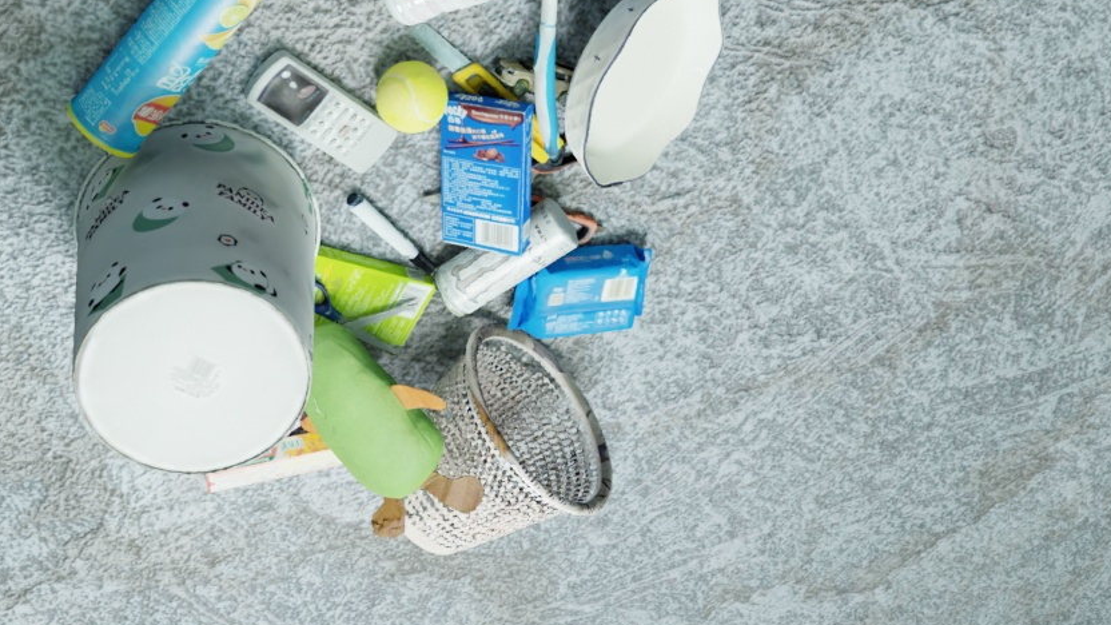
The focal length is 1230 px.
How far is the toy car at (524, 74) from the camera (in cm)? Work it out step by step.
Opposite edges: (493, 70), (570, 78)
Real span ≈ 7.4 cm
Apparent span = √((570 − 493)² + (78 − 70)²) = 77 px
Distance = focal length × real span ÷ apparent span = 1230 × 7.4 ÷ 77 = 118.2 cm
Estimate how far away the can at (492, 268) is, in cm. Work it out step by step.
Opposite edges: (441, 299), (569, 218)
Real span ≈ 15.4 cm
Apparent span = √((569 − 441)² + (299 − 218)²) = 151 px
Distance = focal length × real span ÷ apparent span = 1230 × 15.4 ÷ 151 = 125.4 cm
